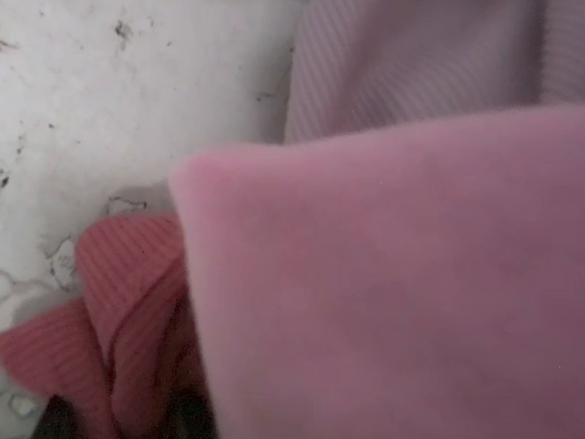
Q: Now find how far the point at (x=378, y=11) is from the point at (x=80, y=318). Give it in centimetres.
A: Looks like 8.4 centimetres.
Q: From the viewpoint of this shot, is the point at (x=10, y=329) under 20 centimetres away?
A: Yes
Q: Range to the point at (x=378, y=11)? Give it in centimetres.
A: About 10.3 centimetres.
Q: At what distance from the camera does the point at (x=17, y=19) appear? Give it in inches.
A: I'd say 3.3 inches.
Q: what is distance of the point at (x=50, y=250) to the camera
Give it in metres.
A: 0.091 metres from the camera.
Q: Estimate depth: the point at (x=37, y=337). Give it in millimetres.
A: About 86 millimetres.
